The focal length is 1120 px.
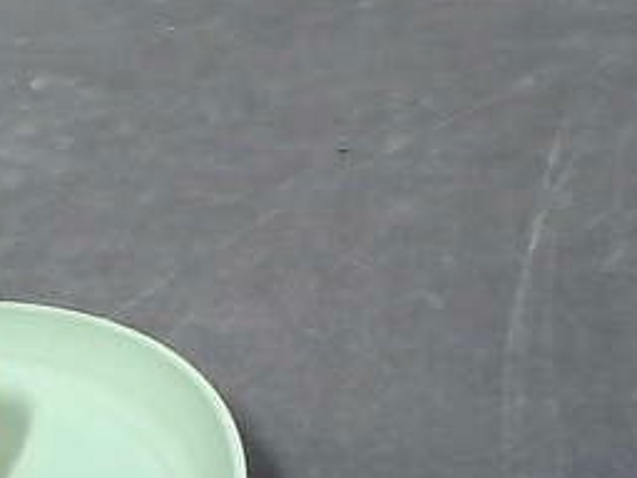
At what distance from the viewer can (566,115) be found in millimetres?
544

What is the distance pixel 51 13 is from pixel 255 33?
0.145 m

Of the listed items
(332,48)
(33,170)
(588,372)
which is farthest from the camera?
(332,48)

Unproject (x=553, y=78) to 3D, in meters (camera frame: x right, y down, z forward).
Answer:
(0.117, -0.080, 0.587)

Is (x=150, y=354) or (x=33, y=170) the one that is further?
(x=33, y=170)

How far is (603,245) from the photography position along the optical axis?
0.436 meters

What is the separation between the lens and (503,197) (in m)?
0.473

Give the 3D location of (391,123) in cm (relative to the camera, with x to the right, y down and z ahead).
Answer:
(3.5, -5.5, 54.7)

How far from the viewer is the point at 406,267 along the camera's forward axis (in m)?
0.426

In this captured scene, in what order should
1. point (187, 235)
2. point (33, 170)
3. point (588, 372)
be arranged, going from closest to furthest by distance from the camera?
1. point (588, 372)
2. point (187, 235)
3. point (33, 170)

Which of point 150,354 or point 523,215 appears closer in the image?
point 150,354

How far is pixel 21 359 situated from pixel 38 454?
4.0cm

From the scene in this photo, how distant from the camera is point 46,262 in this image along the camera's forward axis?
0.439 metres

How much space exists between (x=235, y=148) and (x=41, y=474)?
9.44 inches

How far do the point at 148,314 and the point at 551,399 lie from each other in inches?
5.72

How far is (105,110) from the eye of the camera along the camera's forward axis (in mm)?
574

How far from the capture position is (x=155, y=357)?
13.20 inches

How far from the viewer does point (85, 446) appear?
1.073 ft

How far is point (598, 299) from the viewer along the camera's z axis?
40.2cm

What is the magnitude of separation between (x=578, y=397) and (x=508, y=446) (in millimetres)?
35

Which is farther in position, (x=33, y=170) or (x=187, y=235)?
(x=33, y=170)

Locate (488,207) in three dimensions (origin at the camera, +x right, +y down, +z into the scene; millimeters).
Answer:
(69, -12, 467)

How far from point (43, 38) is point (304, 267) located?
0.322 m
